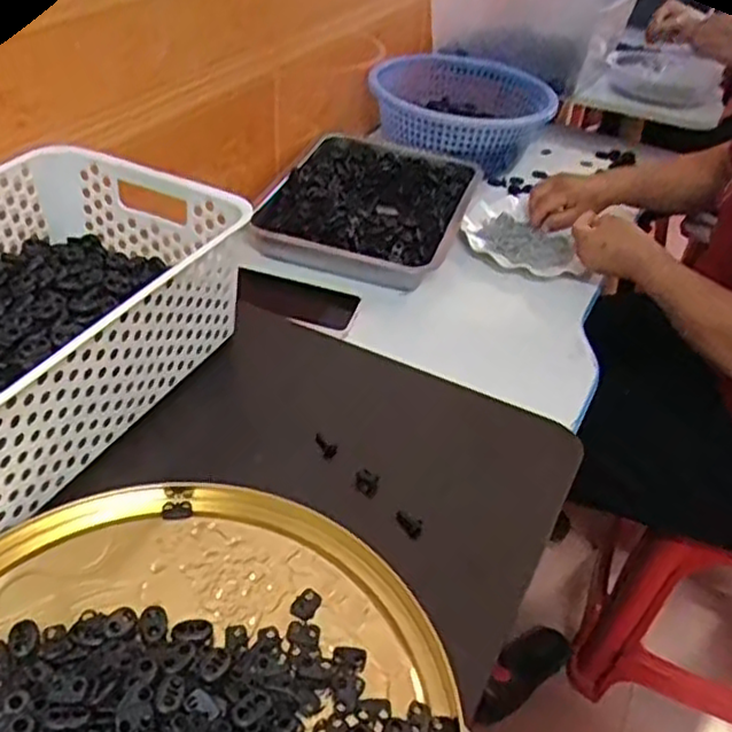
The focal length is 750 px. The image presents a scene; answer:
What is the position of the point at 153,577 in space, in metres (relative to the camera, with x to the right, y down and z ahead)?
(-0.122, 0.122, 0.433)

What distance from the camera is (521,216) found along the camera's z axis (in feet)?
3.46

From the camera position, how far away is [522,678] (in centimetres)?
119.5

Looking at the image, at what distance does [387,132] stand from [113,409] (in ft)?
2.63

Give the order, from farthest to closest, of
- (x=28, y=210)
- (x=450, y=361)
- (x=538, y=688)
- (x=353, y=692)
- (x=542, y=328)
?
(x=538, y=688) → (x=450, y=361) → (x=542, y=328) → (x=28, y=210) → (x=353, y=692)

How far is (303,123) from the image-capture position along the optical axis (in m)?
1.04

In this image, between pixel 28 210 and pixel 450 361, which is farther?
pixel 450 361

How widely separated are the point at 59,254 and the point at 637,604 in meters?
0.94

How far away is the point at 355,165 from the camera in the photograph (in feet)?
3.51

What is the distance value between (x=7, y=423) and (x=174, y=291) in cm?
15.1

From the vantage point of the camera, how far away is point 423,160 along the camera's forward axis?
1.07 meters

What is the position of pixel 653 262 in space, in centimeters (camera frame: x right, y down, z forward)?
(31.6, -11.4, 82.7)

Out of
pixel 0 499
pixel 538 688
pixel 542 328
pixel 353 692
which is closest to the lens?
pixel 353 692

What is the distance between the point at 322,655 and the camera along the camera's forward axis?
40.3 centimetres

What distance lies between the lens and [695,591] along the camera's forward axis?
4.435 feet

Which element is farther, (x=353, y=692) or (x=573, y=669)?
(x=573, y=669)

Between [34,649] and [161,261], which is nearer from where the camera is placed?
[34,649]

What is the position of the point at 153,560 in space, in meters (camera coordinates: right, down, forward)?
(-0.126, 0.115, 0.444)

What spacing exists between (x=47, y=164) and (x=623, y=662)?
3.431ft

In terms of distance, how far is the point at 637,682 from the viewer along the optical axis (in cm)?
113.8

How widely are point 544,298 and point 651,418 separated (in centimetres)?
18.6

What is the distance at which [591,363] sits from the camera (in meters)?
0.83

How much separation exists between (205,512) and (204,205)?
246mm
